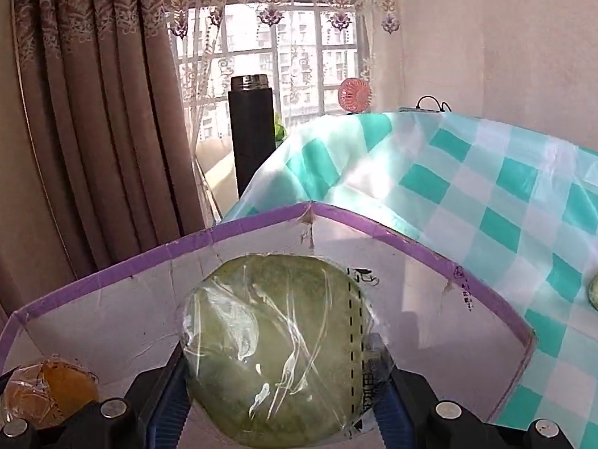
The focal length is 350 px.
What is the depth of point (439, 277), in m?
0.244
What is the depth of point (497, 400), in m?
0.196
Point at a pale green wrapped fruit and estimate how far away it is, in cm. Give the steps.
Pixel: (278, 350)
Edge pixels: (184, 352), (377, 352)
Size in pixels = 377 - 184 = 193 px
Actual size ≈ 5.6 cm
Depth = focal length × actual size / size in pixels = 350 × 5.6 / 193 = 10.2 cm
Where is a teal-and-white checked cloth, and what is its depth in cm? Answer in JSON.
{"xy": [534, 196], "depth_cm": 40.0}
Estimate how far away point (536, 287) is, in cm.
34.6
